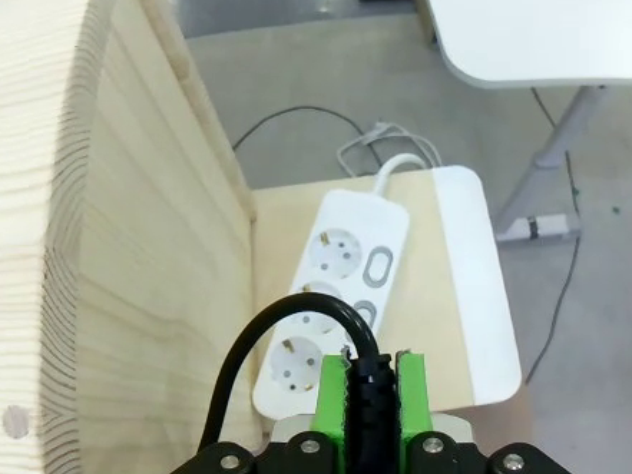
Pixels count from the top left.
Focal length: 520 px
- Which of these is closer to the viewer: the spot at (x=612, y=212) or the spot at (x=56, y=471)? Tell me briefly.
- Going with the spot at (x=56, y=471).
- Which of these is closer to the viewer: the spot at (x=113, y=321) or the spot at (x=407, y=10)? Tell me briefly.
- Going with the spot at (x=113, y=321).
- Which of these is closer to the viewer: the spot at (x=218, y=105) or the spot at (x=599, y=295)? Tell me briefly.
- Going with the spot at (x=599, y=295).
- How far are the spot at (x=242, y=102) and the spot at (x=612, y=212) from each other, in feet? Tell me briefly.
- approx 3.9 ft
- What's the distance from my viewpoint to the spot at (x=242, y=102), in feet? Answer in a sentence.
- The depth is 5.2 ft.
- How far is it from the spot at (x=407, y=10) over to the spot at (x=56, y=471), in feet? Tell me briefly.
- Roughly 6.1 ft in a straight line.
